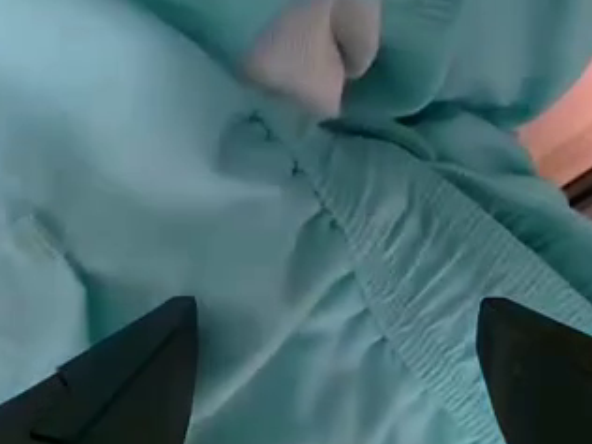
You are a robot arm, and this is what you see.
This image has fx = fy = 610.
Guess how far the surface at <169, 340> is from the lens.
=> 85 mm
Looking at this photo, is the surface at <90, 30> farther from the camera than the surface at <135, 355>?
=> yes
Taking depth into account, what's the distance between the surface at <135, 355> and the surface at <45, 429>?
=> 19 mm
